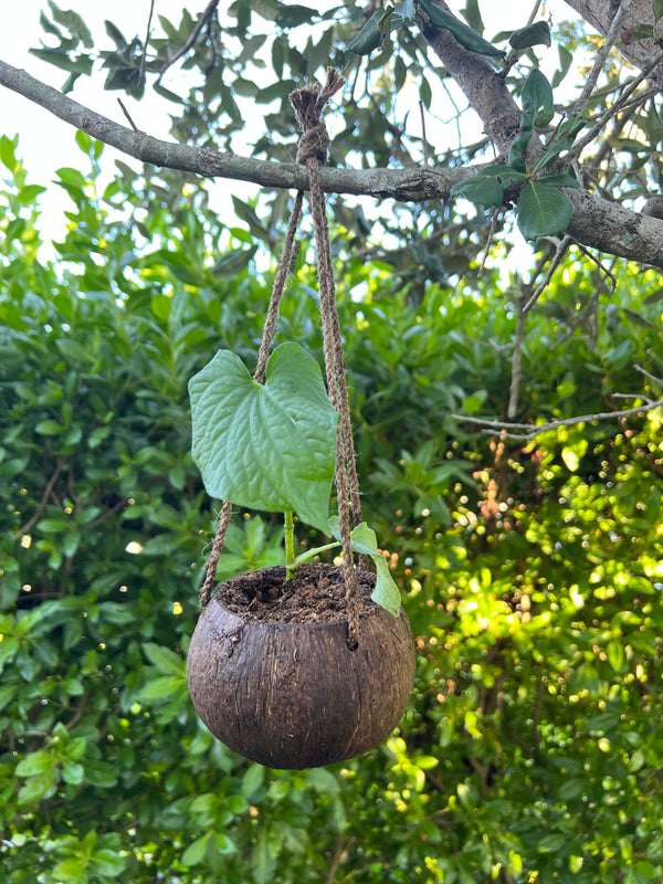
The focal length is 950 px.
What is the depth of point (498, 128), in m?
0.591
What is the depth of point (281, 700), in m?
0.488
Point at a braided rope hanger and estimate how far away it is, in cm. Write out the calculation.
Pixel: (328, 324)
Opposite edges: (328, 67), (350, 646)
Span in the image = √((350 - 328)² + (646 - 67)²) = 579 px
Physical span ≈ 31.9 cm
Depth = focal length × physical span / span in the image = 950 × 31.9 / 579 = 52.3 cm
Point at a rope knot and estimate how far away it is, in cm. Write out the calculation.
Pixel: (314, 117)
Opposite edges: (305, 165), (327, 67)
Span in the image = √((327 - 305)² + (165 - 67)²) = 100 px
Physical span ≈ 5.5 cm
Depth = focal length × physical span / span in the image = 950 × 5.5 / 100 = 52.2 cm
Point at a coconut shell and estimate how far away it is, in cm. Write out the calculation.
Pixel: (300, 683)
Opposite edges: (189, 681), (412, 685)
Span in the image = √((412 - 189)² + (685 - 681)²) = 223 px
Physical span ≈ 11.7 cm
Depth = focal length × physical span / span in the image = 950 × 11.7 / 223 = 49.8 cm
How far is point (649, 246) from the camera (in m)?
0.570
